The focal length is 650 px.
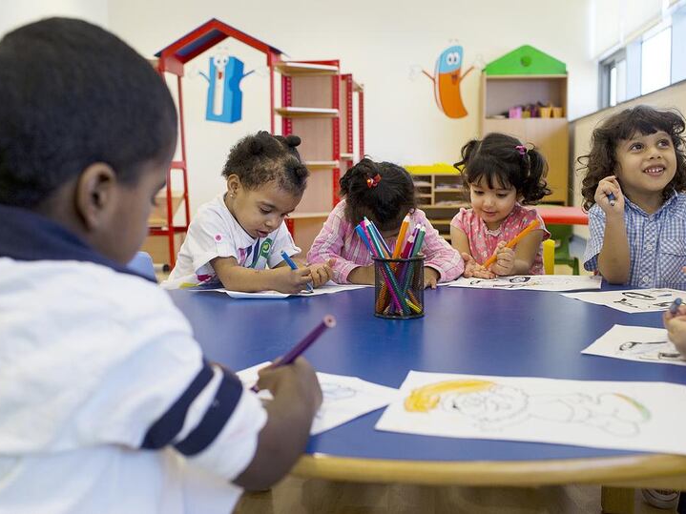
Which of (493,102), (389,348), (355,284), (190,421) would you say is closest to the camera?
(190,421)

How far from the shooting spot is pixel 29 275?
46 cm

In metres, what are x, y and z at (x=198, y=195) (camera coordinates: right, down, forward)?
(-1.45, -0.62, 6.52)

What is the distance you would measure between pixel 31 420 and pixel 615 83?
609 cm

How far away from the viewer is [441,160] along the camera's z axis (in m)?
6.22

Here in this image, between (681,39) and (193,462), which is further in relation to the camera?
(681,39)

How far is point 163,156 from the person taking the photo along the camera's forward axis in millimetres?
560

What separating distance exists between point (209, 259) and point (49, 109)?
0.99 meters

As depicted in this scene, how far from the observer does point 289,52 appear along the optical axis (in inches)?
244

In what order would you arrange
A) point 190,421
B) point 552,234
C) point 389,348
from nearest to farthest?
point 190,421 → point 389,348 → point 552,234

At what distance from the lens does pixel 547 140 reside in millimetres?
5732

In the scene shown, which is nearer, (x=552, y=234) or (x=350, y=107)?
(x=552, y=234)

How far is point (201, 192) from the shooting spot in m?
6.51

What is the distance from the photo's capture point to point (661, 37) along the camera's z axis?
447 centimetres

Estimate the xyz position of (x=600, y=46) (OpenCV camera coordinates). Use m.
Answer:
(2.26, -1.85, 5.71)

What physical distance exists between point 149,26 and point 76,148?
6464 millimetres

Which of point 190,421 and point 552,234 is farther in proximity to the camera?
point 552,234

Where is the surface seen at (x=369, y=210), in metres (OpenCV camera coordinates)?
(0.07, -0.12, 1.62)

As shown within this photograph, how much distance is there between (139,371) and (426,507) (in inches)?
45.7

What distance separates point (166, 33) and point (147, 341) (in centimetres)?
648

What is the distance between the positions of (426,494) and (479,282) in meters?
0.52

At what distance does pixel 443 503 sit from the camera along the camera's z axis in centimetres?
148

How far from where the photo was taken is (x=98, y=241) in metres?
0.53
